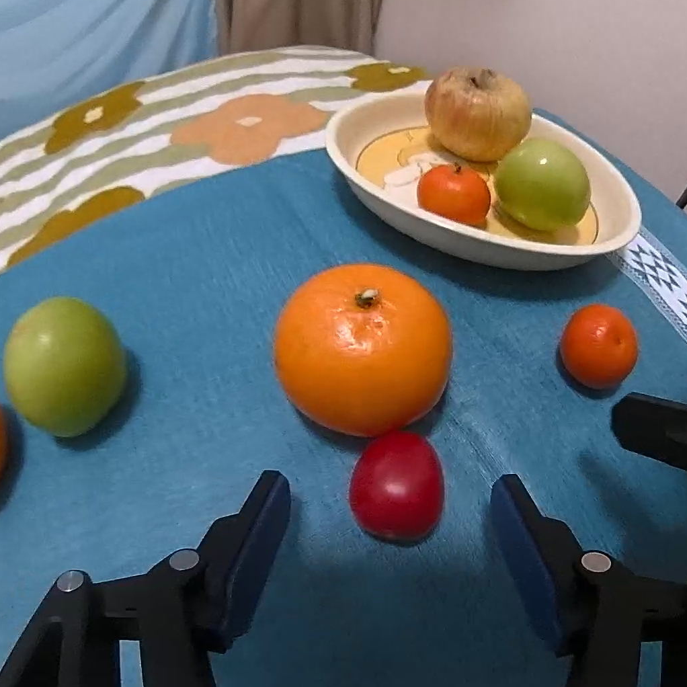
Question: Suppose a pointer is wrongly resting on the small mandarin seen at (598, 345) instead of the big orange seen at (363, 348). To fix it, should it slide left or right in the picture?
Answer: Left.

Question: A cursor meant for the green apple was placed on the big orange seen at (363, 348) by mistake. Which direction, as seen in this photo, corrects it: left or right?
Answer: Left.

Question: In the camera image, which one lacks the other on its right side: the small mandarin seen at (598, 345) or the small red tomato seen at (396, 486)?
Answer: The small mandarin.

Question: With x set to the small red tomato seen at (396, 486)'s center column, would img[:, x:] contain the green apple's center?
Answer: No.

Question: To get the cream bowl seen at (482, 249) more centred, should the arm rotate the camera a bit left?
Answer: No.

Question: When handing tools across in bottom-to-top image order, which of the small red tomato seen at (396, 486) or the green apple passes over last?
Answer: The green apple.

